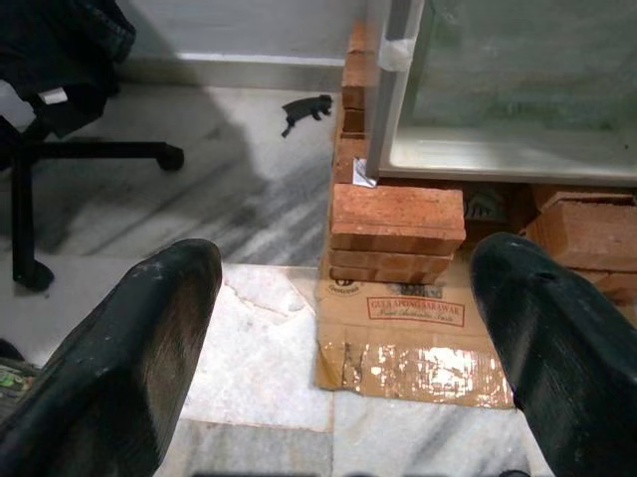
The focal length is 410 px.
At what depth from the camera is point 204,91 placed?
0.980m

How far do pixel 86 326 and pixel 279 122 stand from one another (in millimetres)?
924

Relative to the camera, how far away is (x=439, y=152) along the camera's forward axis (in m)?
0.600

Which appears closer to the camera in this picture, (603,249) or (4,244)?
(603,249)

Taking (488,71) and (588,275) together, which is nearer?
(488,71)

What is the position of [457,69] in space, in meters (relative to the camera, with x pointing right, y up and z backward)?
(0.178, 0.223, -0.525)

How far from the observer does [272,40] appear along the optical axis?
88.0 centimetres

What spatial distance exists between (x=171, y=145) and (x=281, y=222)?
0.289m

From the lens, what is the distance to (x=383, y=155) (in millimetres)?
572

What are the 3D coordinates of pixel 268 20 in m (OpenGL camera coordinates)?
(-0.111, 0.460, -0.843)

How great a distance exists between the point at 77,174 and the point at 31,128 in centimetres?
12.1

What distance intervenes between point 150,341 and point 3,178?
1.079m

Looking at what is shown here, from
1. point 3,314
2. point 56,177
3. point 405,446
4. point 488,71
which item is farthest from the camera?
point 56,177

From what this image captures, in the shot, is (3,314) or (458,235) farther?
(3,314)

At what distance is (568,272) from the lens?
76 mm

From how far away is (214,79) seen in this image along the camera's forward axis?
0.967 metres

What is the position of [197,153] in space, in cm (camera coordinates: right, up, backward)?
(-27.8, 19.2, -90.5)

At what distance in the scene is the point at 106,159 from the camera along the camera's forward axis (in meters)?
0.903

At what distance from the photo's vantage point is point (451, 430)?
64.9 centimetres

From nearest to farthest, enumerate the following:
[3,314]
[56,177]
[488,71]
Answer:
1. [488,71]
2. [3,314]
3. [56,177]

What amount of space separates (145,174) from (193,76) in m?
0.274

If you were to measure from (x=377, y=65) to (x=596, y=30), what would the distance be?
26.1 centimetres

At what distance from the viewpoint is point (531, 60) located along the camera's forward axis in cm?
50.6
